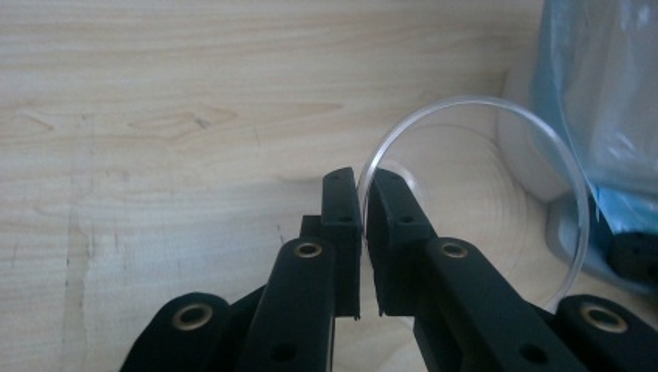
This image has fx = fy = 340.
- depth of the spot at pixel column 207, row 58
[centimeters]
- 23.4cm
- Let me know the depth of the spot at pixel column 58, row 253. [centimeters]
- 15.4cm
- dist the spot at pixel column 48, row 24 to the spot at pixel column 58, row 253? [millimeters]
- 167mm
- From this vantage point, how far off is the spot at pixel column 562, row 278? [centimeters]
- 19.9cm
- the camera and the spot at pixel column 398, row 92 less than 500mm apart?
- yes
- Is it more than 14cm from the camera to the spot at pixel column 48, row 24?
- yes
